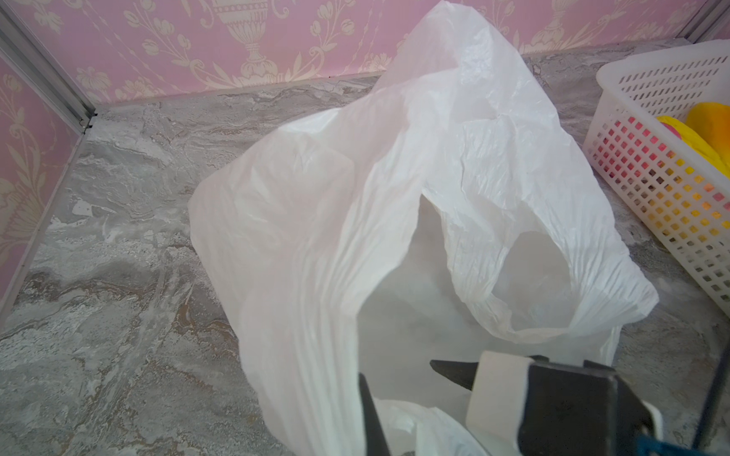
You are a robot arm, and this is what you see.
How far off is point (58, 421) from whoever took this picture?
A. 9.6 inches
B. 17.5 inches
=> A.
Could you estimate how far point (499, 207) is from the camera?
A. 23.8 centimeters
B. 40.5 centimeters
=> A.
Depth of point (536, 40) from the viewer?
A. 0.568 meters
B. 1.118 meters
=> A.
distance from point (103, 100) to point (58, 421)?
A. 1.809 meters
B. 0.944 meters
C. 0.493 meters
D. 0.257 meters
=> C.
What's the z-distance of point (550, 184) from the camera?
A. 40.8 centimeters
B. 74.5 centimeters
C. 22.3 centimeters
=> C.
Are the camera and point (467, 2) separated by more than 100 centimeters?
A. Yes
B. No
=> B.
